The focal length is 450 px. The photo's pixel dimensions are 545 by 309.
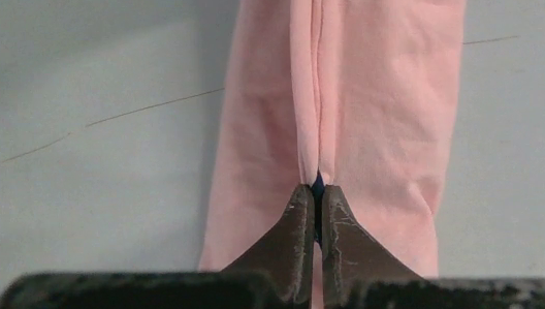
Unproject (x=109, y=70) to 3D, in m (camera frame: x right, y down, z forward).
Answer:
(-0.071, -0.037, 0.204)

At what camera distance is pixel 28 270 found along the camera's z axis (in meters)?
0.227

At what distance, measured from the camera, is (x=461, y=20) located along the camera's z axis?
16.1 centimetres

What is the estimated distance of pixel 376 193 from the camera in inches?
6.41

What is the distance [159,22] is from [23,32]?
6.5 cm

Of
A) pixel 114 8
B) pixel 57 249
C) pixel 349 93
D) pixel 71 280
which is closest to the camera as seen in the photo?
pixel 71 280

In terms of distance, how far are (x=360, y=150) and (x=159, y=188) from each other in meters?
0.095

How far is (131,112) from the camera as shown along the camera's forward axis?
205 mm

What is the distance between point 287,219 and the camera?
110 millimetres

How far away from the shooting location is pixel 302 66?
0.498 feet

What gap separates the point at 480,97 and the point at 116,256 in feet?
0.577

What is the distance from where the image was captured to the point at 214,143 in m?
0.198

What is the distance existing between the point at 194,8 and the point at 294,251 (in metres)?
0.136

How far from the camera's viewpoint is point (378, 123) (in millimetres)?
159

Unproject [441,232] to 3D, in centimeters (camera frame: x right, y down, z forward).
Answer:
(7.1, 3.3, 18.0)

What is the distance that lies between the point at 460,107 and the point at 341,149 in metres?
0.055

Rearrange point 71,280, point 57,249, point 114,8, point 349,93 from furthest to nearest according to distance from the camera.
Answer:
point 57,249, point 114,8, point 349,93, point 71,280

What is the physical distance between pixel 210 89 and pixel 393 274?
0.137 m

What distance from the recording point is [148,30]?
0.198 metres

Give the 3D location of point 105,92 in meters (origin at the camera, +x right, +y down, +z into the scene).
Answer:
(-0.073, -0.028, 0.206)

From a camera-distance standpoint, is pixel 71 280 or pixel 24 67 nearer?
pixel 71 280

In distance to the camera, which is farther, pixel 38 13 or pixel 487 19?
pixel 38 13
